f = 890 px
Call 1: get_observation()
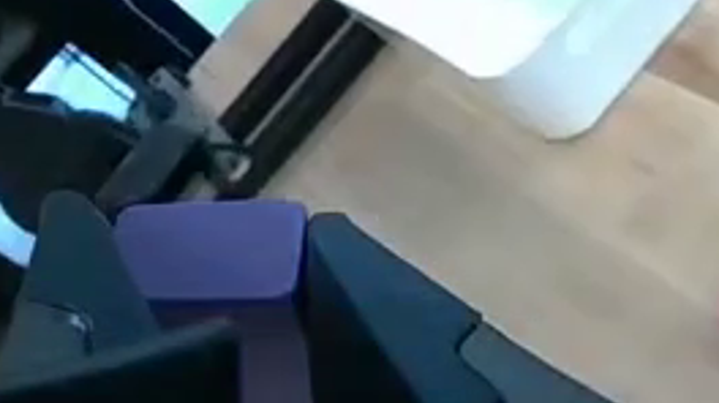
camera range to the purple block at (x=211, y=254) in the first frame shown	10.5 centimeters.
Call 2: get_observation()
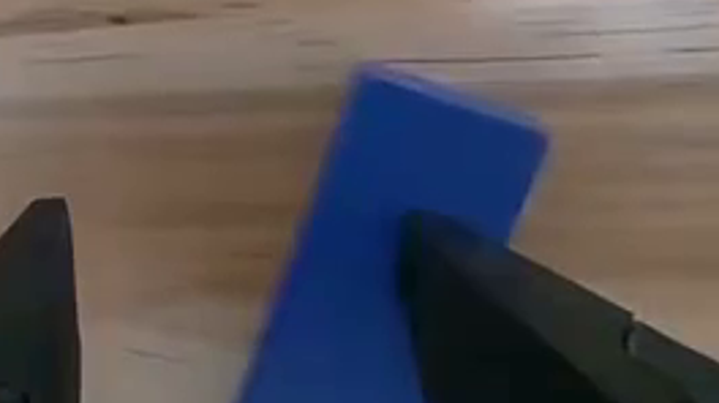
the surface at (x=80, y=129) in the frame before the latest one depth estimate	53.3 centimeters.
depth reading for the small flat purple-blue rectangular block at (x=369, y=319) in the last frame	11.7 centimeters.
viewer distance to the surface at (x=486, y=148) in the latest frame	11.0 centimeters.
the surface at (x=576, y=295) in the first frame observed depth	46.3 centimeters.
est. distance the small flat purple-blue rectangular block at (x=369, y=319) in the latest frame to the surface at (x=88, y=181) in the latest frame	4.5 centimeters.
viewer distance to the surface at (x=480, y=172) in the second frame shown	11.1 centimeters.
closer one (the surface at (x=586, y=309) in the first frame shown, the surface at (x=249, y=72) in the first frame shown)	The surface at (x=586, y=309) in the first frame shown.
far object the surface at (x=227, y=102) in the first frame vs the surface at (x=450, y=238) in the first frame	The surface at (x=227, y=102) in the first frame.
